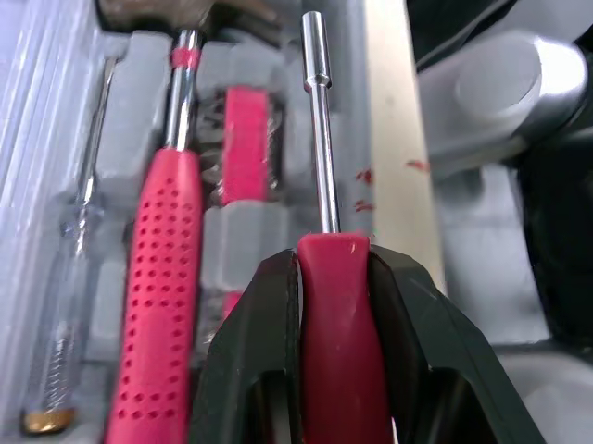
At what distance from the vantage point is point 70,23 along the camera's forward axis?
13.6cm

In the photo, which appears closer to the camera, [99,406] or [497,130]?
[99,406]

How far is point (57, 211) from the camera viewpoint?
117 mm

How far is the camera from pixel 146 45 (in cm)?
14.0

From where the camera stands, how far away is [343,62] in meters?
0.150

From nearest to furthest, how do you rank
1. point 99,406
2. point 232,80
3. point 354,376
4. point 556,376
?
1. point 354,376
2. point 99,406
3. point 232,80
4. point 556,376

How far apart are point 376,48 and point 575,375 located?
0.207 meters

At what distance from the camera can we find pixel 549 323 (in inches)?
9.78

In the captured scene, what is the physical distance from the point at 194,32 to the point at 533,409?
10.33 inches

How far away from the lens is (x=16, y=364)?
103mm

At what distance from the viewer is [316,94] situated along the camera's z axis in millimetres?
117

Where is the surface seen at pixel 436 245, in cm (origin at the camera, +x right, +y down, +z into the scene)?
(5.6, 0.7, 14.9)

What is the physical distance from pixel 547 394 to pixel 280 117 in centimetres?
21.4

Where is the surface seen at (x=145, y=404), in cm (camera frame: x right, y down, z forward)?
(-4.4, 5.0, 10.3)

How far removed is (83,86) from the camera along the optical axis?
131 millimetres

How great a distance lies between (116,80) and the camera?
133 millimetres

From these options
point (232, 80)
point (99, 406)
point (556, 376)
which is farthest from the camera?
point (556, 376)

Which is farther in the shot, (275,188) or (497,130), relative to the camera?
(497,130)

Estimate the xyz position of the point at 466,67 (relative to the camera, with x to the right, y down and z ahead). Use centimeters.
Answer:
(12.3, -11.9, 26.8)

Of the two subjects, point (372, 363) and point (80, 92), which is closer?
point (372, 363)

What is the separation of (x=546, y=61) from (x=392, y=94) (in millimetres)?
149

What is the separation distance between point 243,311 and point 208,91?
100 millimetres

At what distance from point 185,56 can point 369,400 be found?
134 millimetres
